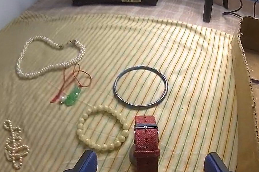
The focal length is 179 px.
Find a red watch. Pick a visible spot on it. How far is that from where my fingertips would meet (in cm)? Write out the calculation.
Where the fingertips would meet: at (150, 154), depth: about 12.9 cm
Red watch: at (145, 147), depth: about 13.7 cm
Forward = object depth - fingertip depth = 13.7 - 12.9 = 0.8 cm
Right of the fingertips: about -0.4 cm
Down from the fingertips: about -0.4 cm
Distance = sqrt(forward^2 + right^2 + down^2) = sqrt(0.8^2 + (-0.4)^2 + (-0.4)^2) = 1.0 cm
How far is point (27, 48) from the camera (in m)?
0.29
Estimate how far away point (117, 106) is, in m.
0.22
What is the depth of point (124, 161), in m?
0.18
